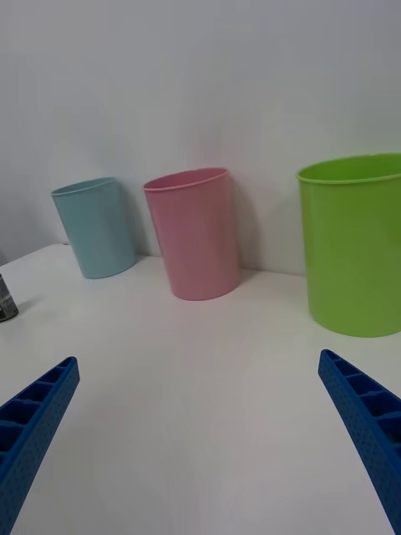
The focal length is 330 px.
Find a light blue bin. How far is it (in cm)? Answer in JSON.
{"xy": [96, 223], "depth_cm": 73.7}
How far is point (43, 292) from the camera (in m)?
0.802
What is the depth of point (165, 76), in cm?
58.9
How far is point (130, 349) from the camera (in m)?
0.535
